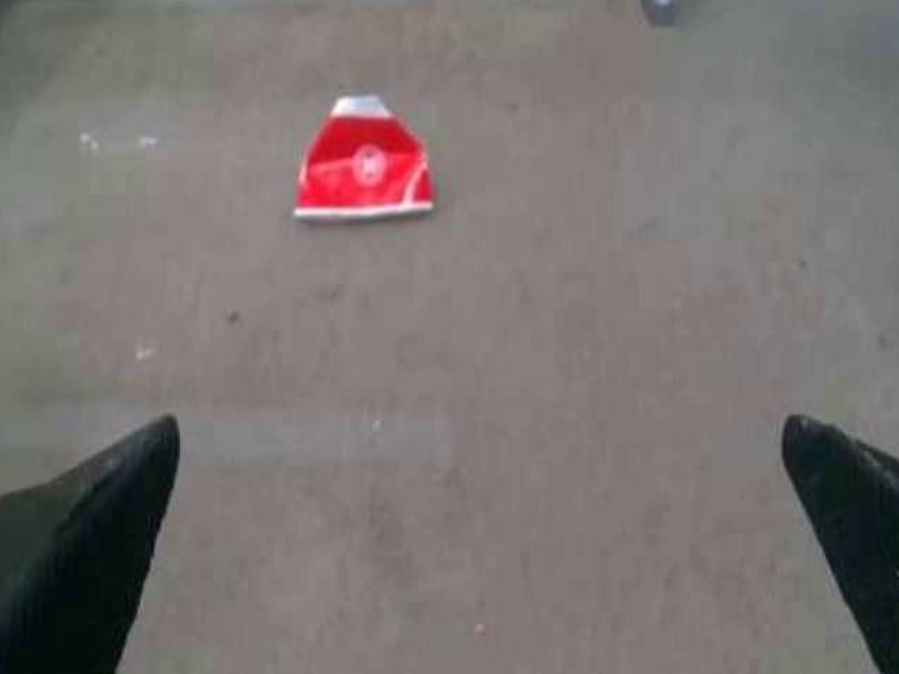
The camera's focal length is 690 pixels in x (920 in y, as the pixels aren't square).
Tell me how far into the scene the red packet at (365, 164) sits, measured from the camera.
82.1 centimeters
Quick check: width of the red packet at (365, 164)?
15.0 centimeters
